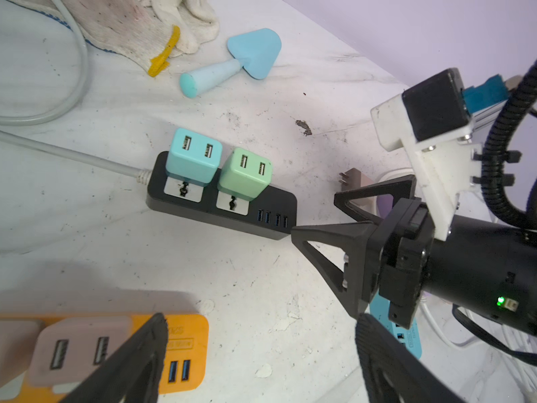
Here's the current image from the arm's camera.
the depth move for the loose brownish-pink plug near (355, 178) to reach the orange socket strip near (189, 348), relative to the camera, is closer
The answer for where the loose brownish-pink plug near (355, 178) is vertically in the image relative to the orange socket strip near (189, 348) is up.
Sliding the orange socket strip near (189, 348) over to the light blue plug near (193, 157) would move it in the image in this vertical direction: up.
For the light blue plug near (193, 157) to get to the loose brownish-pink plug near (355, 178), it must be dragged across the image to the right.
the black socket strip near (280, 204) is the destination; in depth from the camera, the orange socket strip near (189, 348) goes farther
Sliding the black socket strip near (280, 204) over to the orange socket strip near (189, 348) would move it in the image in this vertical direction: down.
